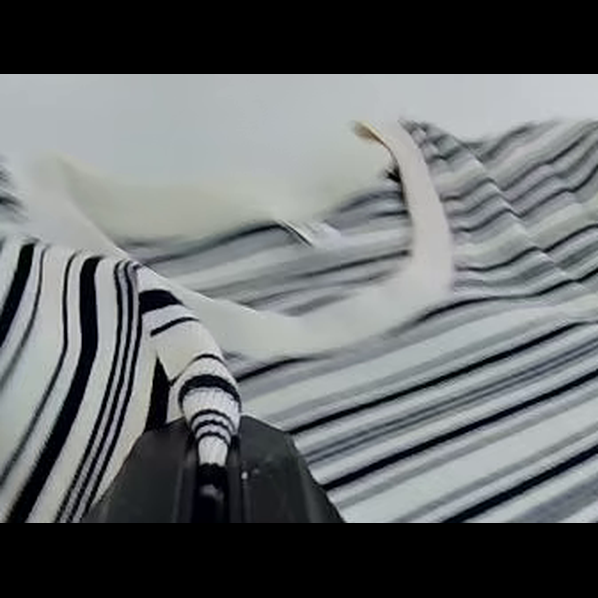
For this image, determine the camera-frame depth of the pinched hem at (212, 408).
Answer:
9cm from the camera.
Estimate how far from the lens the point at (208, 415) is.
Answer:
The depth is 9cm.
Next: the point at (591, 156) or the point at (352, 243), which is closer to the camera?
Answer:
Going with the point at (352, 243).
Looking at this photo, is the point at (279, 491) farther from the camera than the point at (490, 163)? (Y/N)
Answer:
N
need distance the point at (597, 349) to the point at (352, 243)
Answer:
About 10cm.
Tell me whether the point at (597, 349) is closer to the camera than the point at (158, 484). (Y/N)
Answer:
N
